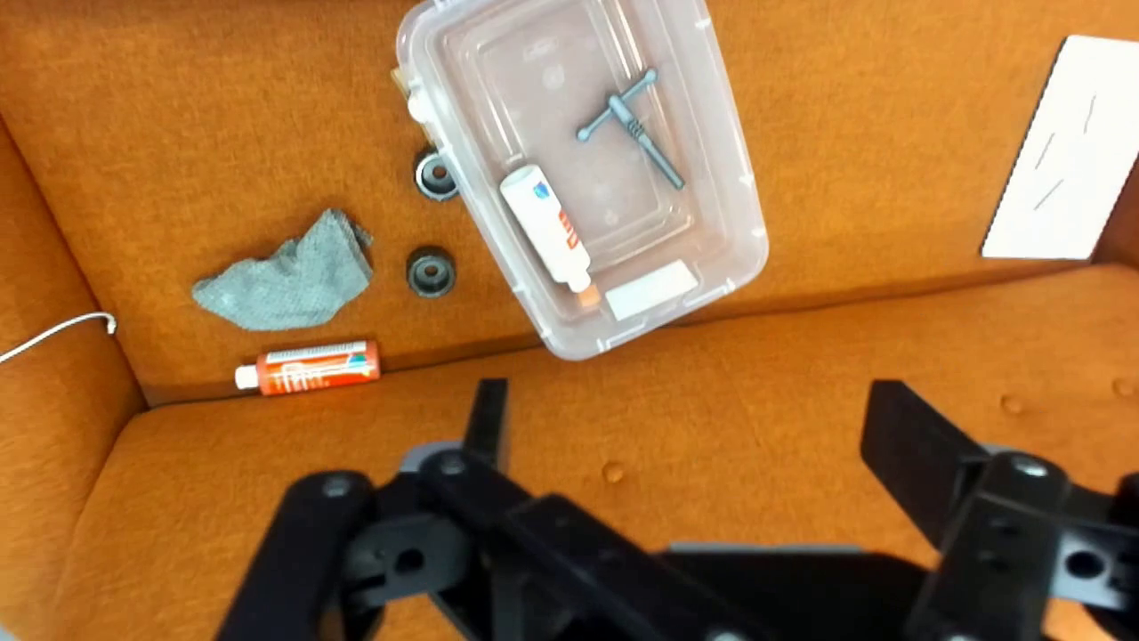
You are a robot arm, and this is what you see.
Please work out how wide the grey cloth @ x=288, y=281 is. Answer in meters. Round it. 0.10 m.
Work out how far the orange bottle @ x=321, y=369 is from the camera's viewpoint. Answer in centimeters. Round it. 83 cm.
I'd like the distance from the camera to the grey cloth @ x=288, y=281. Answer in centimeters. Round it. 78 cm.
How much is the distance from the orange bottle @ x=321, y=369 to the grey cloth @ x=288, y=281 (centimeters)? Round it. 12 cm.
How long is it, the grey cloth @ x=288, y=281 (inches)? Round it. 8 in.
